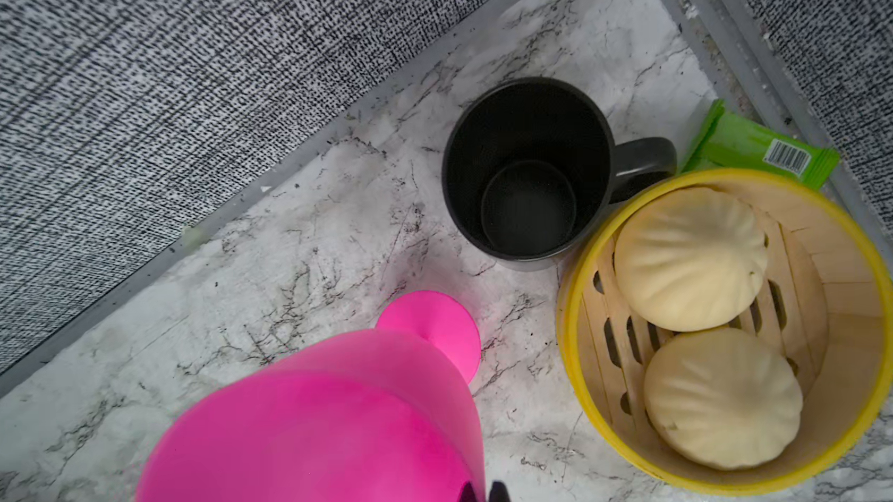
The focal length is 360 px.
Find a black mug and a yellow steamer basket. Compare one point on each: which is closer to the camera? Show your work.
Black mug: at (528, 171), depth ≈ 25.9 cm
Yellow steamer basket: at (871, 325), depth ≈ 18.2 cm
Compare the depths: 18.2 < 25.9
Answer: yellow steamer basket
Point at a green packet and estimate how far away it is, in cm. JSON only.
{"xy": [761, 149], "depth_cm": 22.8}
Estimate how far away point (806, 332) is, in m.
0.21
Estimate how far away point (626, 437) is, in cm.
20.1
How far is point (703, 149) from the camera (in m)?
0.23
